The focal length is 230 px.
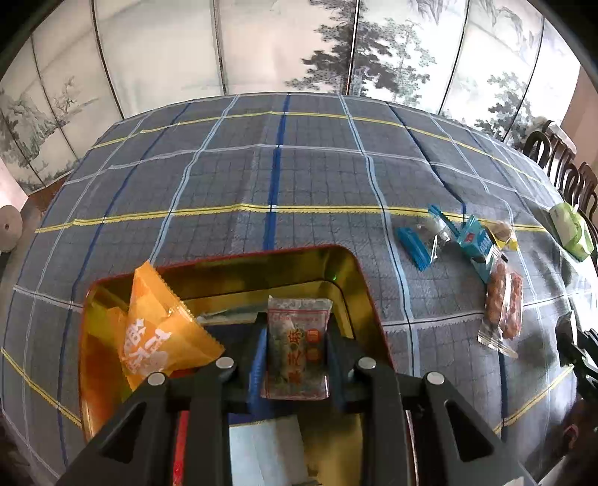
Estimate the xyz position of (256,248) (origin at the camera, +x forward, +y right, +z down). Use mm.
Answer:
(183, -31, -8)

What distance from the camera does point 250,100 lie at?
0.35m

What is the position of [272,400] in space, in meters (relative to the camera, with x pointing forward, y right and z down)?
(0.110, -0.013, 0.079)

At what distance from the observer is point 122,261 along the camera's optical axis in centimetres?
17.3

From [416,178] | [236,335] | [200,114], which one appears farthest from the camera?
[200,114]

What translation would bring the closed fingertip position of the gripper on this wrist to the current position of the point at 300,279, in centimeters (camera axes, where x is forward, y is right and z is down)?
(1.7, 0.4, -2.1)

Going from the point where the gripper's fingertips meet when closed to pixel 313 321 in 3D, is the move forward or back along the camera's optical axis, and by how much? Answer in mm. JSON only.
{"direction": "back", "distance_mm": 25}

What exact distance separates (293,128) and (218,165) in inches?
4.87

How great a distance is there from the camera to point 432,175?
0.24m

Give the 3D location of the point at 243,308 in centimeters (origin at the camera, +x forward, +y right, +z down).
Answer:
(13.5, -3.1, 3.1)

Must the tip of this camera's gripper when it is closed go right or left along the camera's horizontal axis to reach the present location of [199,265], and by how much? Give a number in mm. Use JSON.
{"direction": "left", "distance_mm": 52}

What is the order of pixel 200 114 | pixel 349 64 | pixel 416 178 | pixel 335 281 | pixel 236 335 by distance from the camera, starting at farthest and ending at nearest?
pixel 349 64 > pixel 200 114 > pixel 416 178 > pixel 335 281 > pixel 236 335

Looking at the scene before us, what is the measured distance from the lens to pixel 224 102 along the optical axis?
13.84 inches

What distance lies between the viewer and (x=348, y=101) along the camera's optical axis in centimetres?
35.8

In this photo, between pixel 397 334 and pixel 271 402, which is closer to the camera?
pixel 271 402

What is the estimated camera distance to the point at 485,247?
15.9 centimetres

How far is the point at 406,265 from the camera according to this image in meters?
0.18

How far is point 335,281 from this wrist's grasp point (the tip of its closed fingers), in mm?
36

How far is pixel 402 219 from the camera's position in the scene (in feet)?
0.66

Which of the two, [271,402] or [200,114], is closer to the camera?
[271,402]

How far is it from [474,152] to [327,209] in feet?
1.22

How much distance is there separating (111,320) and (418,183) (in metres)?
0.32

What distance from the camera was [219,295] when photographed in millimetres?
140

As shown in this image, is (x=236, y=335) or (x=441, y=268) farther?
(x=441, y=268)

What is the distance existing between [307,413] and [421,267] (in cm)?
14.5

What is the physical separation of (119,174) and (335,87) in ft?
2.69

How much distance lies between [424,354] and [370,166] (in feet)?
0.68
